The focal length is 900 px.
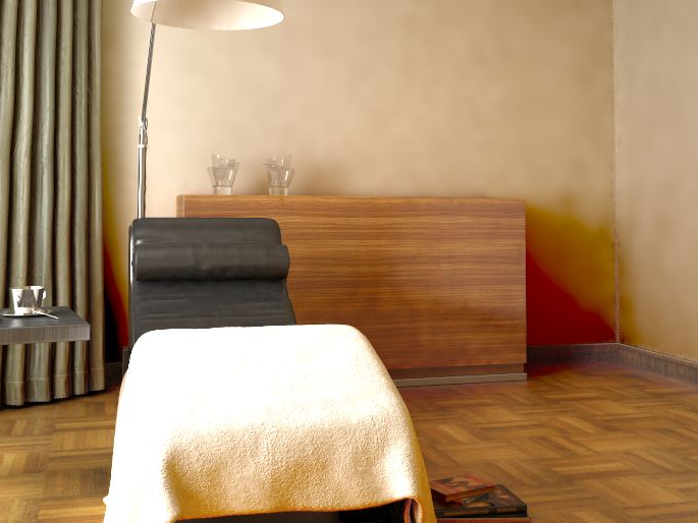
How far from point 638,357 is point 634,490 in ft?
7.51

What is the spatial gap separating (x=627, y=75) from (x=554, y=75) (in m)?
0.40

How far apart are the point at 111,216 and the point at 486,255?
183cm

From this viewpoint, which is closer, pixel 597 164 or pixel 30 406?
pixel 30 406

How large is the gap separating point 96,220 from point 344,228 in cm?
113

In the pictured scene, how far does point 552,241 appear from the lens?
16.4ft

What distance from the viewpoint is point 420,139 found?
4.76 m

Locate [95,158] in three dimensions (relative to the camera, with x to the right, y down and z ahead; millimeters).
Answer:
(-1158, -472, 4098)

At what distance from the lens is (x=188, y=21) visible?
2816mm

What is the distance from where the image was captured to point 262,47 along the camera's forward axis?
451cm

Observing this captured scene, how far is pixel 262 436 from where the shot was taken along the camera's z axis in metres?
2.04

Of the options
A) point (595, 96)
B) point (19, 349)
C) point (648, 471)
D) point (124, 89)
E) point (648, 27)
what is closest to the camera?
point (648, 471)

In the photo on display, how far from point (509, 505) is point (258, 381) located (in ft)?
2.68

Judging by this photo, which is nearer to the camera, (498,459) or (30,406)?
(498,459)

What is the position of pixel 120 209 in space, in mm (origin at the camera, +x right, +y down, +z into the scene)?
(-1105, -256, 4375)

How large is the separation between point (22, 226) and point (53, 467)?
1.19 meters

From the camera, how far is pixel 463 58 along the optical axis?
4.80 meters

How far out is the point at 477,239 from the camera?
4407 mm

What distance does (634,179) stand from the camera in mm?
4916

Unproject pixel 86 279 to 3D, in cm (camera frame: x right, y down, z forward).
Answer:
(-117, 7, 405)

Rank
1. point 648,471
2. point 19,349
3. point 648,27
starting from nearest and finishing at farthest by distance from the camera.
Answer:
point 648,471
point 19,349
point 648,27

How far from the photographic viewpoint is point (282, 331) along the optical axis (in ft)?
8.02

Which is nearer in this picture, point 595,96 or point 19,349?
point 19,349
